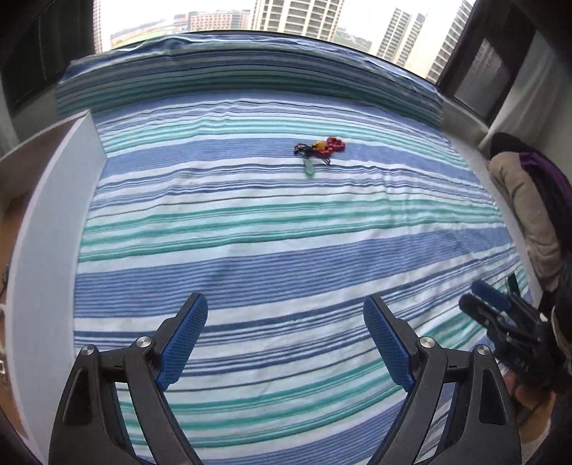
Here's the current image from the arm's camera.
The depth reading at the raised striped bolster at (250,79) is 40.6 cm.
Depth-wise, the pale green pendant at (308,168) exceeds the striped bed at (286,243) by 6.3 cm.
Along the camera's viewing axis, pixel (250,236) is 23.4 cm out.
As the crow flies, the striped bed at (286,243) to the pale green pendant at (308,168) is 12.6 cm.
